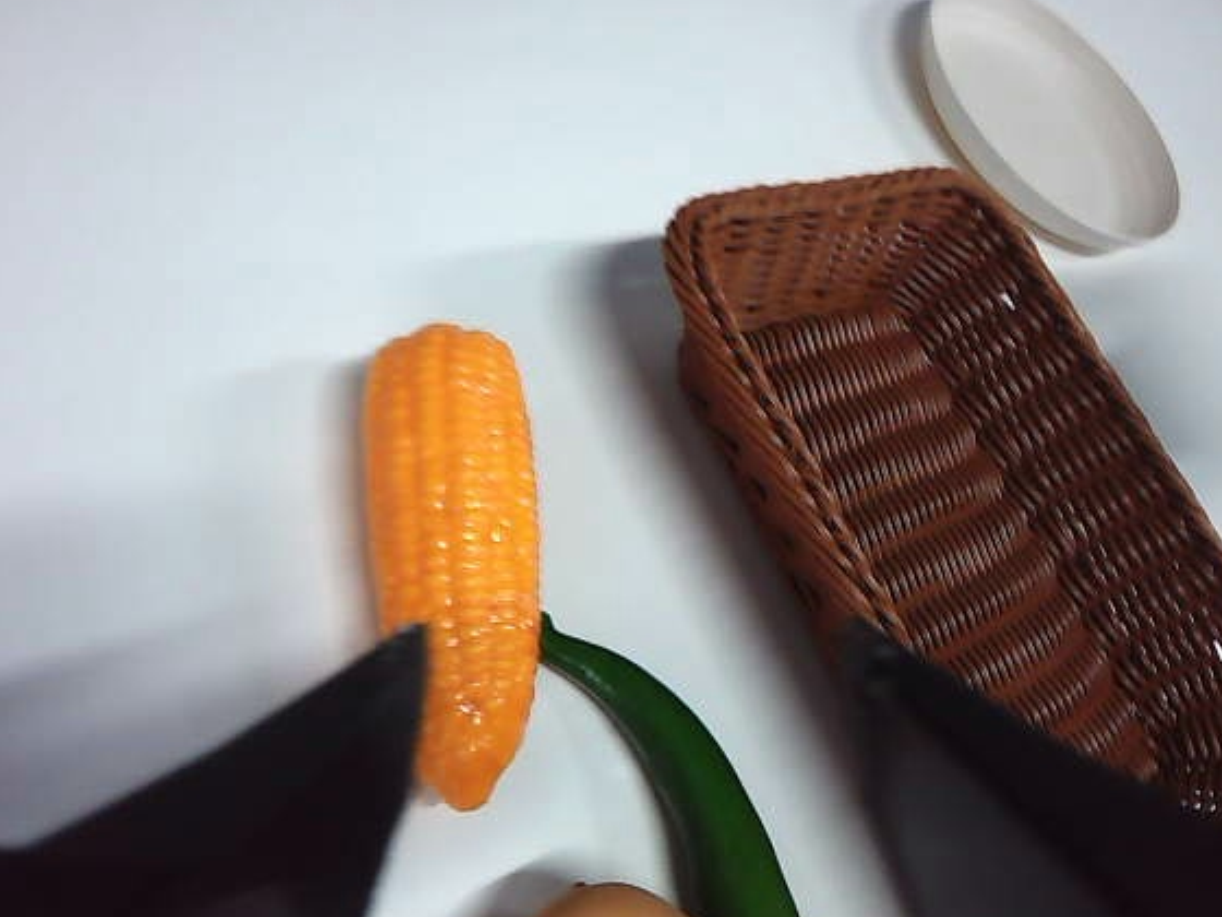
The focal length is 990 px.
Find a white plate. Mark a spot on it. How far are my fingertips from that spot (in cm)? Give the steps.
Where the fingertips would meet: at (635, 655), depth ≈ 13.3 cm
White plate: at (1046, 114), depth ≈ 64.0 cm
Forward = object depth - fingertip depth = 64.0 - 13.3 = 50.7 cm
Right of the fingertips ≈ 26.3 cm
Down from the fingertips ≈ -24.6 cm
Straight-line distance = √(forward² + right² + down²) = √(50.7² + 26.3² + (-24.6)²) = 62.2 cm
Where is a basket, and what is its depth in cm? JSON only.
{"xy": [991, 479], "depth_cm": 41.5}
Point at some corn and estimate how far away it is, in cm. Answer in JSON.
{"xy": [450, 553], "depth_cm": 25.3}
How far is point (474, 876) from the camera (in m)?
0.274
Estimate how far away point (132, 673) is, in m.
0.260
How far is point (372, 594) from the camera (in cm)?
29.8
